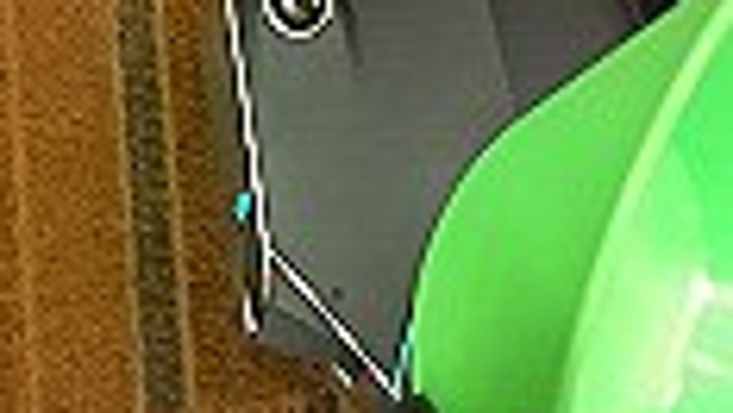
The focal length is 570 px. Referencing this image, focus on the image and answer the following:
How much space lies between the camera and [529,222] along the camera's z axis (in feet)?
0.378

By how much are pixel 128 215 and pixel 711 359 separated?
0.635 meters

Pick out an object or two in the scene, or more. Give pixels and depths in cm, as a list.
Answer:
- green bowl (654, 234): 17.5 cm

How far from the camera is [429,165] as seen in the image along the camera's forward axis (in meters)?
0.458

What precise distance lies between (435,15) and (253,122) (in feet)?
0.598

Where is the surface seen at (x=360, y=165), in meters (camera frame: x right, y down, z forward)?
(-0.005, -0.032, 0.447)

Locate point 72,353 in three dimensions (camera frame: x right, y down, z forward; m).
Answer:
(-0.346, 0.173, 0.660)

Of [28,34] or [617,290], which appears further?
[28,34]

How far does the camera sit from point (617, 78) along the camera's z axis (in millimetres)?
113

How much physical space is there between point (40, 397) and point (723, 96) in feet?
2.387

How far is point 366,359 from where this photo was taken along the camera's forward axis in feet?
1.405

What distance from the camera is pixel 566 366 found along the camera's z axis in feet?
0.322

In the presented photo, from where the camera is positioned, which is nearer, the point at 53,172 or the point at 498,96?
the point at 498,96

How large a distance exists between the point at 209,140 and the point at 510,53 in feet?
1.250

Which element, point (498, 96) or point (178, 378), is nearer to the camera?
point (498, 96)

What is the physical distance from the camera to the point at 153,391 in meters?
0.682

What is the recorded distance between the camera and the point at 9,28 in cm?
65.2

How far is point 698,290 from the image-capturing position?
0.188 meters
